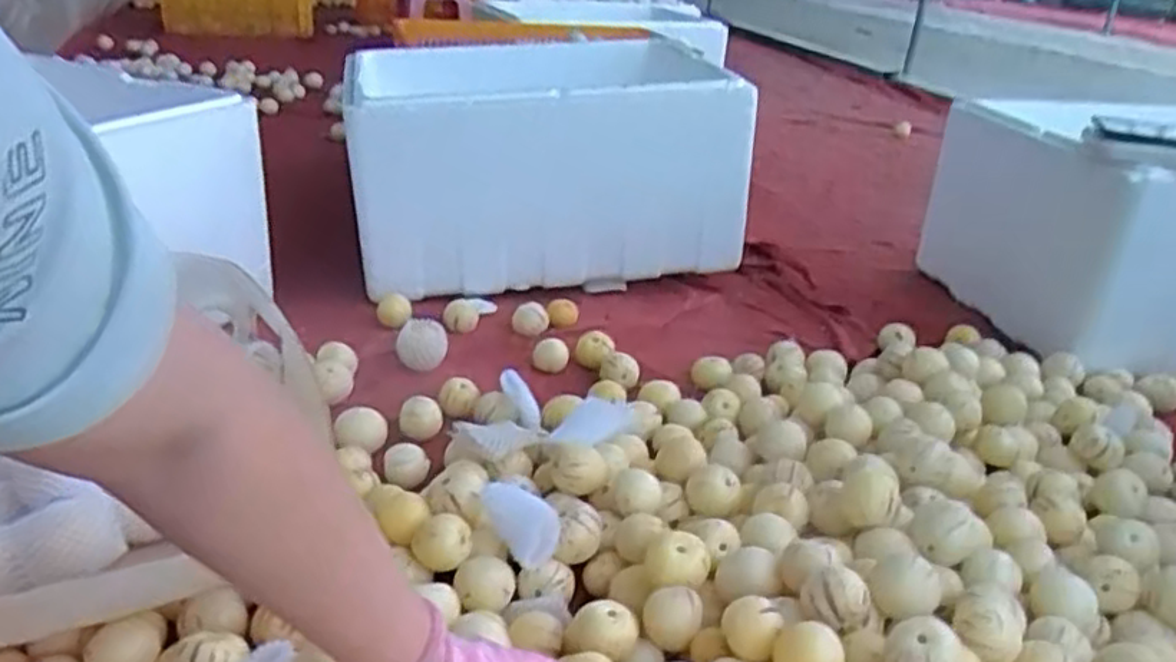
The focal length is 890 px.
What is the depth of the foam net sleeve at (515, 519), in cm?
77.2
